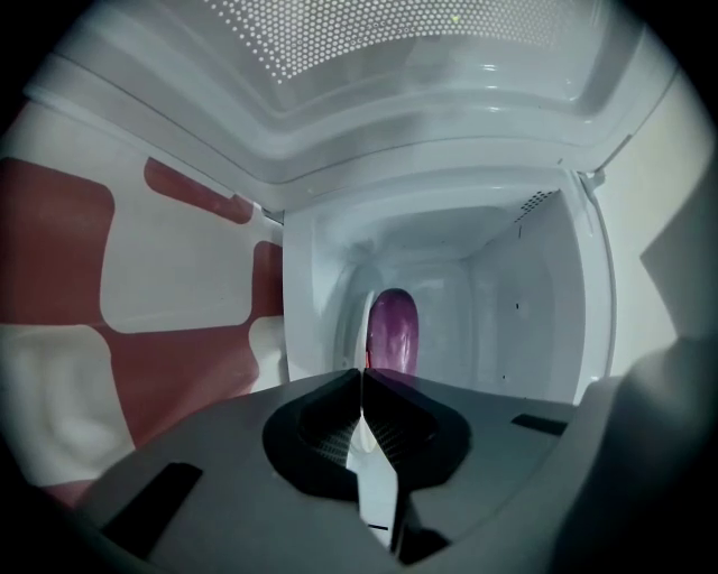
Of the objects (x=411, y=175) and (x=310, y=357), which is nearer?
(x=411, y=175)

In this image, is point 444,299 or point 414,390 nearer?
point 414,390

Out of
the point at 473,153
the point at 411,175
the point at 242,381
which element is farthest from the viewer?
the point at 242,381

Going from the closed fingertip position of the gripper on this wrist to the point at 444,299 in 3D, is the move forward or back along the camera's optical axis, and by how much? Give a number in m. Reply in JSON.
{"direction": "forward", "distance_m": 0.161}

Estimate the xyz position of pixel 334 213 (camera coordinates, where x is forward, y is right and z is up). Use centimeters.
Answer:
(11.3, -1.7, 5.1)

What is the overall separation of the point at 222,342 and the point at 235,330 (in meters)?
0.013

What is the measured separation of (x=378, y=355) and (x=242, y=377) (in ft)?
0.357

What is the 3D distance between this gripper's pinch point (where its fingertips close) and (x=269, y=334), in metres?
0.088

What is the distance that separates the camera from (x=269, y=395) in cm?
6.6

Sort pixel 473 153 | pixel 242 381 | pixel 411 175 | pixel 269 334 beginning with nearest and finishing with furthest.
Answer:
pixel 473 153 → pixel 411 175 → pixel 242 381 → pixel 269 334

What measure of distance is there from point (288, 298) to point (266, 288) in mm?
35

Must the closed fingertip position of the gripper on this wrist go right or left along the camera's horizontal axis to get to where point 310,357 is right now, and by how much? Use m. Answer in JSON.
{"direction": "left", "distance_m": 0.043}

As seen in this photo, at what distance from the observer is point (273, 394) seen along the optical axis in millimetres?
68

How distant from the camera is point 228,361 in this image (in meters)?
0.098

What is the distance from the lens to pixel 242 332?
0.112 meters

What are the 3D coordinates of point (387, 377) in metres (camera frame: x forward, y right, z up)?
(0.086, 0.016, -0.050)

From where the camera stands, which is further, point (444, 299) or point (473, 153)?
point (444, 299)

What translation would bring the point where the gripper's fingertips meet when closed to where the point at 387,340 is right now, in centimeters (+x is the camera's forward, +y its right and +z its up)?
(2.6, 1.6, 0.9)

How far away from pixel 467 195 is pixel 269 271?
160mm

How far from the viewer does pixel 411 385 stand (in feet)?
0.246

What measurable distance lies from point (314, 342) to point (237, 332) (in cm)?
6.0

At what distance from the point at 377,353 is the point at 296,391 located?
0.078 meters

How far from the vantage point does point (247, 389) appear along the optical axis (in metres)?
0.106

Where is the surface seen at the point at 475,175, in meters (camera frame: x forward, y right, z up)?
(0.072, 0.063, 0.061)

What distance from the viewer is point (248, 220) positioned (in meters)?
0.121

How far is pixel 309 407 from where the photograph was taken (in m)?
0.063

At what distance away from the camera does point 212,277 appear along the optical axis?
9.3 centimetres
